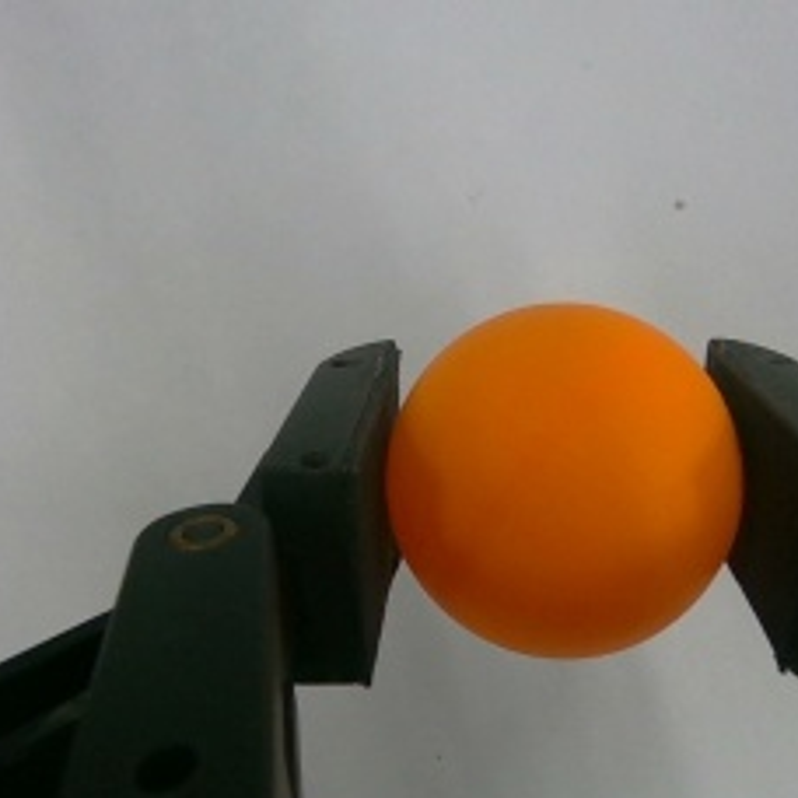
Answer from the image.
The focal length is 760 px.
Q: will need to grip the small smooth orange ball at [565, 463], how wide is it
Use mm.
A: About 42 millimetres
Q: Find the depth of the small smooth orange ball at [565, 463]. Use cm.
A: About 8.4 centimetres
